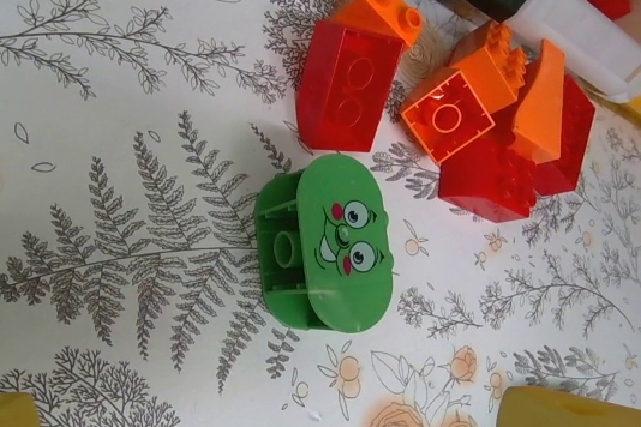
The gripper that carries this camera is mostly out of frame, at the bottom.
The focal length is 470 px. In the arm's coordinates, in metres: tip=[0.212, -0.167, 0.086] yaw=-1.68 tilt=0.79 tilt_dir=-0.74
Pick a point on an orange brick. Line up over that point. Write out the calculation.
Orange brick: at (370, 5)
Spot straight below the gripper: (155, 373)
Error right in the picture ≈ 0.075 m
Error up in the picture ≈ 0.142 m
Picture right, in the arm's axes = (cos(yaw), sin(yaw)) = (cos(-1.68), sin(-1.68)) = (-0.109, -0.994)
Picture up, in the arm's axes = (-sin(yaw), cos(yaw)) = (0.994, -0.109)
Move = error right · picture right + error up · picture up = 0.075 · (-0.109, -0.994) + 0.142 · (0.994, -0.109) = (0.133, -0.090) m
New position = tip + move = (0.212, -0.167) + (0.133, -0.090) = (0.345, -0.257) m
Length of the move = √(0.133² + (-0.090)²) = 0.161 m
Already lined up (within 0.02 m)? 0.161 ≥ 0.02, so no
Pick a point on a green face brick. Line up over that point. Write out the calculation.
Green face brick: at (319, 215)
Spot straight below the gripper: (155, 373)
Error right in the picture ≈ 0.046 m
Error up in the picture ≈ 0.051 m
Picture right, in the arm's axes = (cos(yaw), sin(yaw)) = (cos(-1.68), sin(-1.68)) = (-0.109, -0.994)
Picture up, in the arm's axes = (-sin(yaw), cos(yaw)) = (0.994, -0.109)
Move = error right · picture right + error up · picture up = 0.046 · (-0.109, -0.994) + 0.051 · (0.994, -0.109) = (0.046, -0.051) m
New position = tip + move = (0.212, -0.167) + (0.046, -0.051) = (0.258, -0.218) m
Length of the move = √(0.046² + (-0.051)²) = 0.069 m
Already lined up (within 0.02 m)? 0.069 ≥ 0.02, so no
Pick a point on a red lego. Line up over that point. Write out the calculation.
Red lego: at (351, 64)
Spot straight below the gripper: (155, 373)
Error right in the picture ≈ 0.066 m
Error up in the picture ≈ 0.115 m
Picture right, in the arm's axes = (cos(yaw), sin(yaw)) = (cos(-1.68), sin(-1.68)) = (-0.109, -0.994)
Picture up, in the arm's axes = (-sin(yaw), cos(yaw)) = (0.994, -0.109)
Move = error right · picture right + error up · picture up = 0.066 · (-0.109, -0.994) + 0.115 · (0.994, -0.109) = (0.107, -0.078) m
New position = tip + move = (0.212, -0.167) + (0.107, -0.078) = (0.319, -0.245) m
Length of the move = √(0.107² + (-0.078)²) = 0.132 m
Already lined up (within 0.02 m)? 0.132 ≥ 0.02, so no
